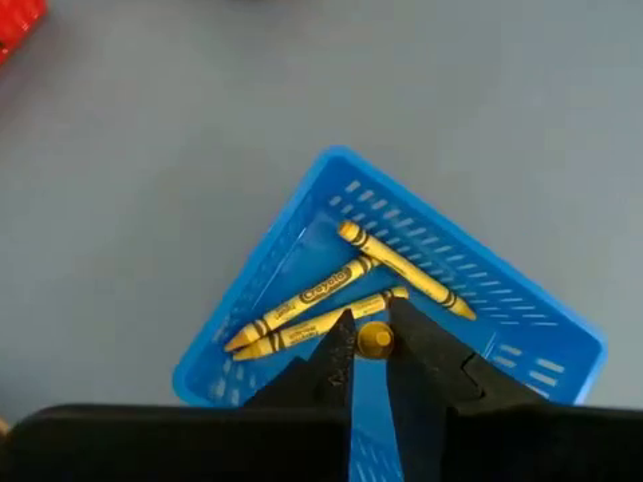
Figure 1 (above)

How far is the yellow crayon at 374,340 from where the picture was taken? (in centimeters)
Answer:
9.0 centimetres.
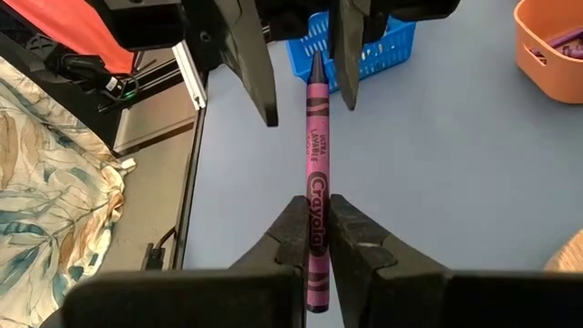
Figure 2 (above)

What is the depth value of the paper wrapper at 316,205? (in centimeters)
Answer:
10.3 centimetres.
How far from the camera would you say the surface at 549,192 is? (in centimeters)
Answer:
23.6 centimetres.
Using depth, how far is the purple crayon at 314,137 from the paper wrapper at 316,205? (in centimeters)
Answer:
2.4 centimetres.
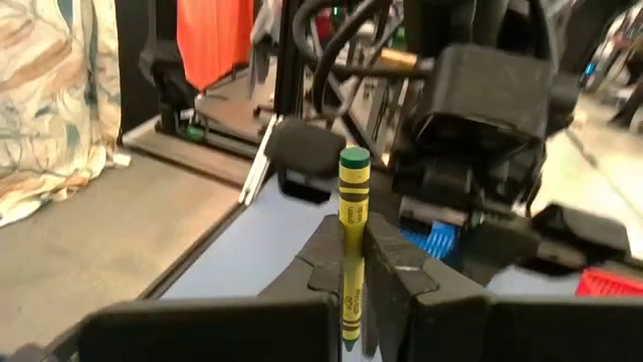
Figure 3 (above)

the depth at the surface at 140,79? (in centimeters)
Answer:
207.4 centimetres.
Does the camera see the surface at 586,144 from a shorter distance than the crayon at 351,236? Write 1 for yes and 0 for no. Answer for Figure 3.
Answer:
0
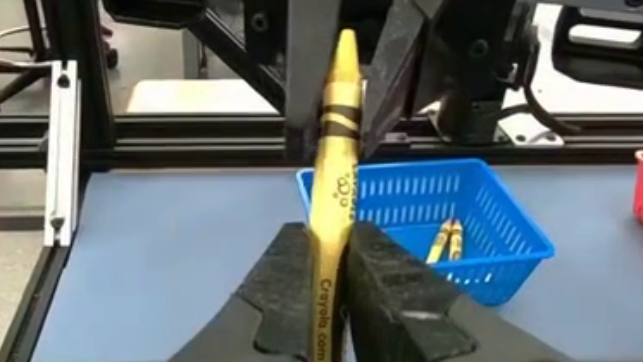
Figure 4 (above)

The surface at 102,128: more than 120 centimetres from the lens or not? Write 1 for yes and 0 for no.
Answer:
0
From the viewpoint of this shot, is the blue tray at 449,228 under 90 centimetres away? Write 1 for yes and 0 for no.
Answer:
1
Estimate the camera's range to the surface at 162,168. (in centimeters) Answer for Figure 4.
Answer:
52.7 centimetres.
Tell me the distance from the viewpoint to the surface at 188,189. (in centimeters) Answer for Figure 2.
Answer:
42.2 centimetres.
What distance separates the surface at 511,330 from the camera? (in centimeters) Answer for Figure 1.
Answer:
23.0 centimetres.
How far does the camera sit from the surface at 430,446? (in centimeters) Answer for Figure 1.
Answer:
6.2 centimetres.
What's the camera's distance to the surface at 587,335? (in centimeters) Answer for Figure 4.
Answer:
39.7 centimetres.
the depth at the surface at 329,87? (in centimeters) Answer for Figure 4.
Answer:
11.8 centimetres.
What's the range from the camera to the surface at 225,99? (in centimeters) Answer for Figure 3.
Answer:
297.3 centimetres.
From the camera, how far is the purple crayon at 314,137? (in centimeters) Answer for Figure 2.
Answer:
10.4 centimetres.
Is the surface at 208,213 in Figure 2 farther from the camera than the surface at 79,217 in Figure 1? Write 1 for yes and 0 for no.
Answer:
1
